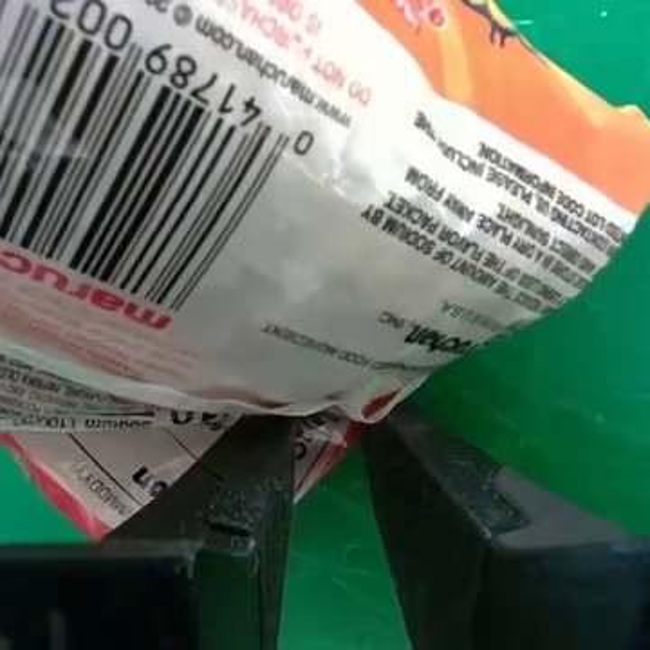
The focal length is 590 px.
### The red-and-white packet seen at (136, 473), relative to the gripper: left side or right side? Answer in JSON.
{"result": "left"}

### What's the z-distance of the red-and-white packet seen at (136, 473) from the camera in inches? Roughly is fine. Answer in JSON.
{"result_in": 4}

